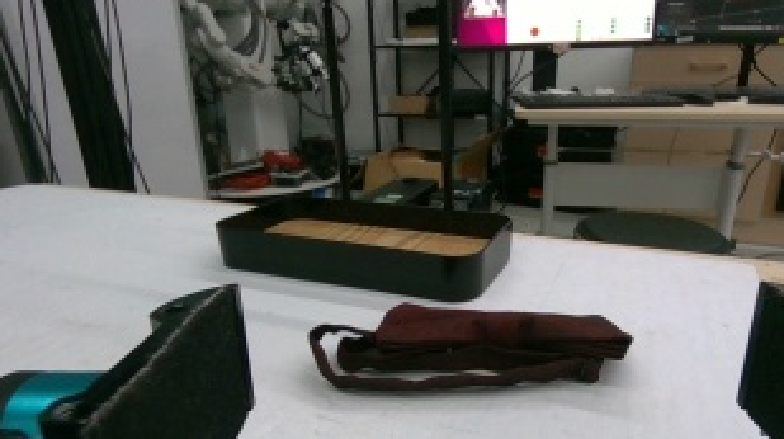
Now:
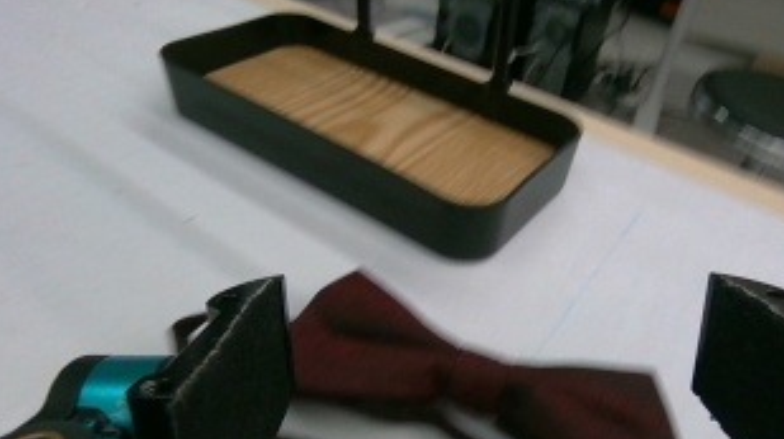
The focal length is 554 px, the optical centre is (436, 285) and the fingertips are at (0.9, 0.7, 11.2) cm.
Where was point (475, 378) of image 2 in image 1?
[502, 321]
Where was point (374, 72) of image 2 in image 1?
[357, 224]
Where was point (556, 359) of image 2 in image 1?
[545, 312]
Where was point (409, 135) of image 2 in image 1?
[401, 243]
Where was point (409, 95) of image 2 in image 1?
[387, 230]
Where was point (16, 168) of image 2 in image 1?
[129, 309]
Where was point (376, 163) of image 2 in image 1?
[395, 247]
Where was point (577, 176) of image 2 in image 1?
[516, 254]
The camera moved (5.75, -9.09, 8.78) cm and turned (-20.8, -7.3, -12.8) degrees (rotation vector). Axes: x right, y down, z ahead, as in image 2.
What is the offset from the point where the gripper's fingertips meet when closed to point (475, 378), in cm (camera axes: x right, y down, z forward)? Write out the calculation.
Same point in image 1: (502, 321)
Lens distortion: small
With the camera's turn undone = (502, 321) rotated by (20.8, 7.3, 12.8) degrees = (593, 138)
Disparity in y = 138 - 378 = -240 px
Pixels from centre = 138 - 285 = -147 px
Depth = (focal length * move down - pixels from centre * move ahead) / disparity = (554 * (-9.09) - (-147) * 8.78) / (-240) = (-5035.86 - (-1290.66)) / (-240) = -3745.2 / (-240) = 15.6 cm
Right of the camera = (x - centre x) * depth / focal length = (475 - 436) * 15.6 / 554 = 1.1 cm
Down from the camera = (y - centre y) * depth / focal length = (378 - 285) * 15.6 / 554 = 2.6 cm
From the fingertips = (right, down, depth) - fingertips = (1.1, 2.6, 15.6) - (0.9, 0.7, 11.2) = (0.2, 1.9, 4.4) cm
Between the fingers? no
